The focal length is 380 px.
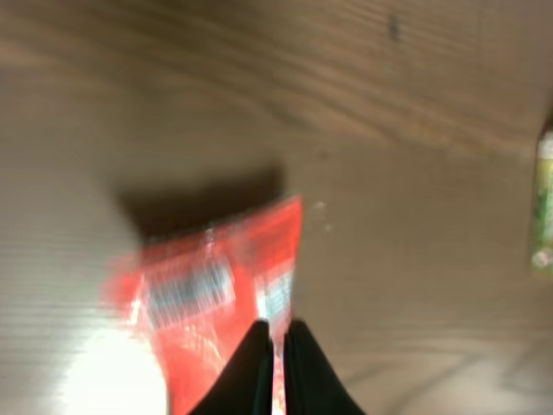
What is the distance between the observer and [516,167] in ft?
1.133

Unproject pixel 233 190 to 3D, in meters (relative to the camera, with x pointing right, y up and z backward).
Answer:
(-0.028, 0.011, -0.247)

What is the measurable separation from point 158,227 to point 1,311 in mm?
95

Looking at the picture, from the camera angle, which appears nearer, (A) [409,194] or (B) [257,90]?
(B) [257,90]

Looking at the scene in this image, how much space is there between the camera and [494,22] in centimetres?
31.7

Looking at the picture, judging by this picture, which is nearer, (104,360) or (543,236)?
(104,360)

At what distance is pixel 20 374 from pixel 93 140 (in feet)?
0.459

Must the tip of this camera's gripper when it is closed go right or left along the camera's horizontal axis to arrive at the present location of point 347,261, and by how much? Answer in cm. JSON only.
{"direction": "right", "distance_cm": 5.5}

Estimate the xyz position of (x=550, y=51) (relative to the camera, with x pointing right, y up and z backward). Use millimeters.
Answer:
(256, 146, -347)

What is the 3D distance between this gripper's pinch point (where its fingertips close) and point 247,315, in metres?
0.159

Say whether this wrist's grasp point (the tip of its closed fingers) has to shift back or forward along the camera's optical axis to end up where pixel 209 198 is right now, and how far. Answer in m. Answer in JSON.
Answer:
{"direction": "forward", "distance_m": 0.146}

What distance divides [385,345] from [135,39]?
287mm

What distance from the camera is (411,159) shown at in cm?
29.9

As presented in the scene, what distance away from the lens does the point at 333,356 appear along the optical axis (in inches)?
11.39

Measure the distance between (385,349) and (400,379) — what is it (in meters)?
0.035

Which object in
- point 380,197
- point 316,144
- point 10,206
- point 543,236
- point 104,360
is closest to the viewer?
point 10,206

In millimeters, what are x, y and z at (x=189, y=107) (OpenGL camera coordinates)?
(-54, 61, -231)

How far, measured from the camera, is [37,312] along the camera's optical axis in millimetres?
211

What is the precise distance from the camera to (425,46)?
0.293 m

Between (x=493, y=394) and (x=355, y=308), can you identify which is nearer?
(x=355, y=308)

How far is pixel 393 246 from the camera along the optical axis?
300 millimetres

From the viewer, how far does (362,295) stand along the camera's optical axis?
29.4 cm

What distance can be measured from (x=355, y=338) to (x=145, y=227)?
182 mm

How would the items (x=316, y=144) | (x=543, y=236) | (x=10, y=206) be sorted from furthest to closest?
(x=543, y=236) > (x=316, y=144) > (x=10, y=206)

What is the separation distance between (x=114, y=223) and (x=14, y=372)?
0.100 meters

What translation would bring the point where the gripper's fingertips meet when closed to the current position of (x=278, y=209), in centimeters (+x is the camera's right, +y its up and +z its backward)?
(0.2, 3.3, -16.4)

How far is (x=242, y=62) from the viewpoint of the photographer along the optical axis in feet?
0.788
